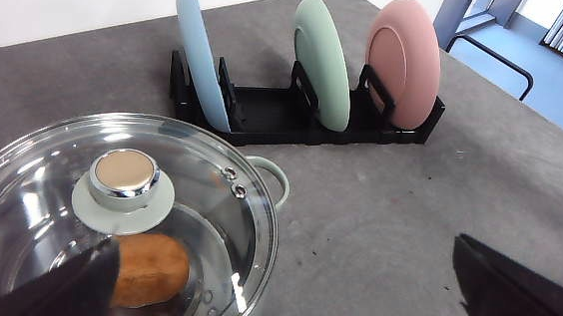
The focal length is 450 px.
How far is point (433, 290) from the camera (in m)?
0.54
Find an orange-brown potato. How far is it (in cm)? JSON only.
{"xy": [151, 269], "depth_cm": 37.4}
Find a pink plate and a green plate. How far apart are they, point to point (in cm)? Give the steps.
Pink plate: pixel (404, 62), depth: about 64.4 cm
Green plate: pixel (321, 74), depth: about 59.8 cm
Gap in the image plane: about 12.3 cm
Depth gap = 64.4 - 59.8 = 4.6 cm
Straight-line distance = sqrt(gap in the image plane^2 + depth gap^2) = sqrt(12.3^2 + 4.6^2) = 13.1 cm
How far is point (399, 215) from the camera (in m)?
0.62
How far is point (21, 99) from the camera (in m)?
0.62
